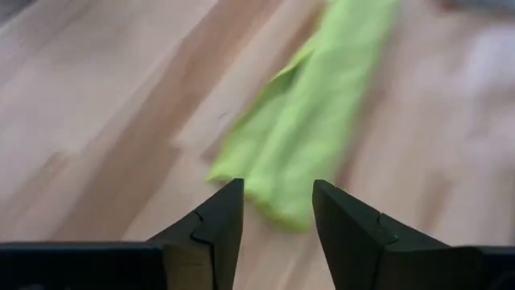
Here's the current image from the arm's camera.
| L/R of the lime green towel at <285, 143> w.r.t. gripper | Right. |
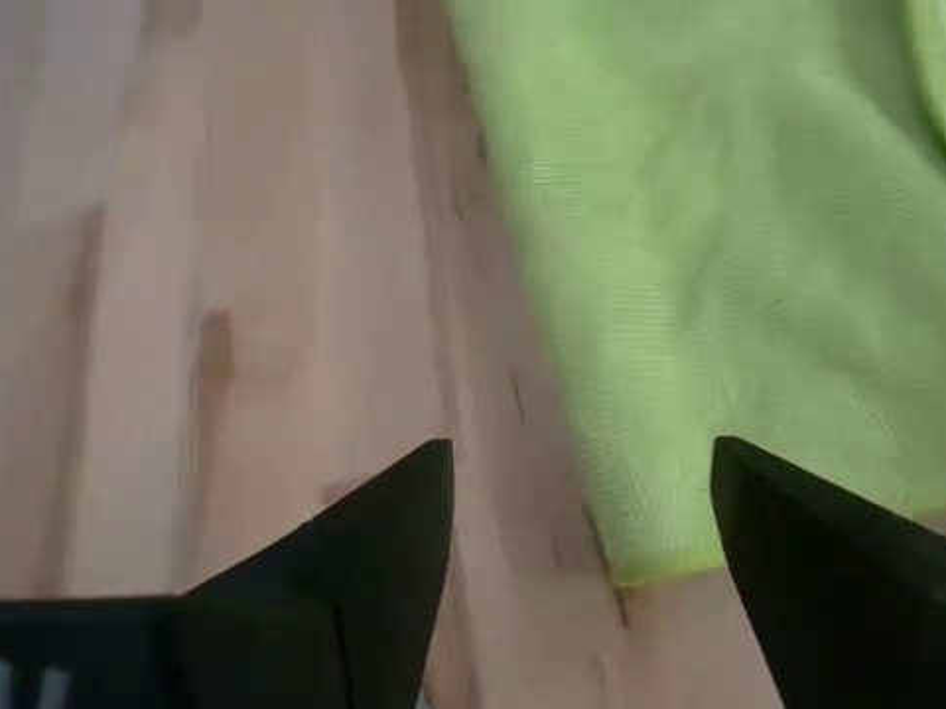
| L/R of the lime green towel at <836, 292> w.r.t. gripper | Right. |
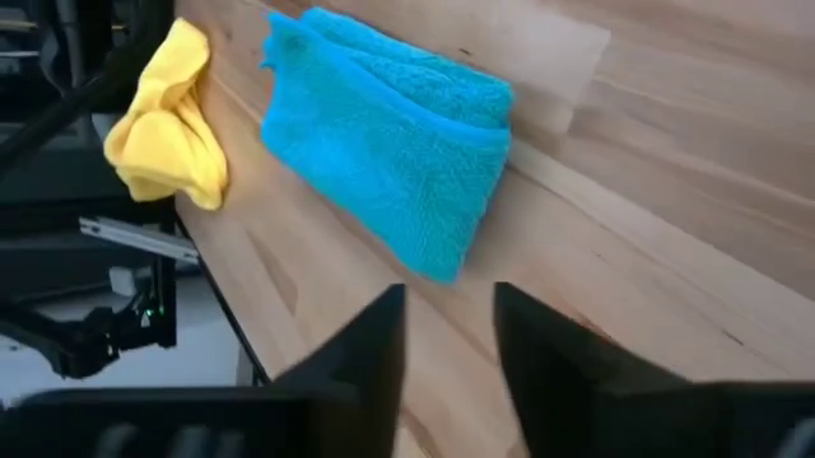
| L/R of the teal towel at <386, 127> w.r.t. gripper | Left. |
